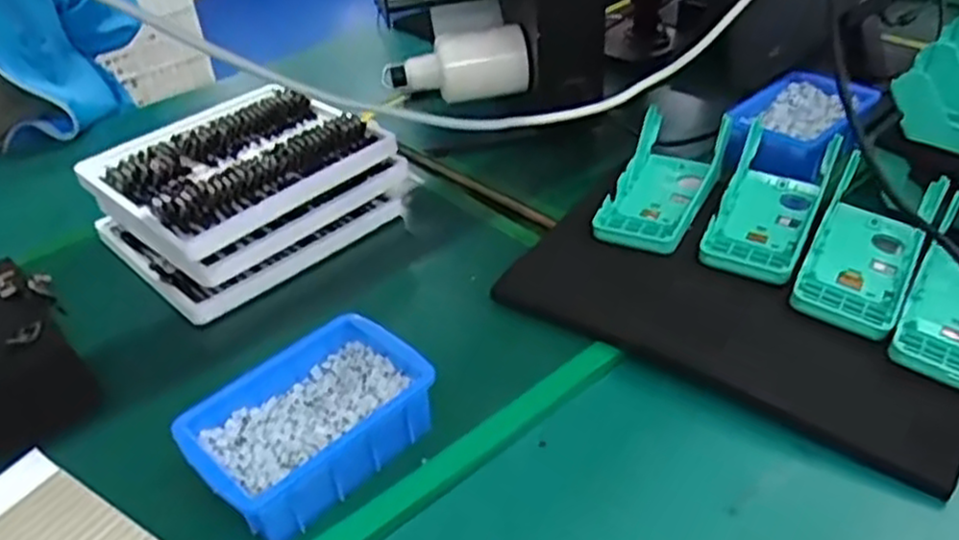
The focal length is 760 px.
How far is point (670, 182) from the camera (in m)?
0.669
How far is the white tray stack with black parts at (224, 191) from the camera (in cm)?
73.0
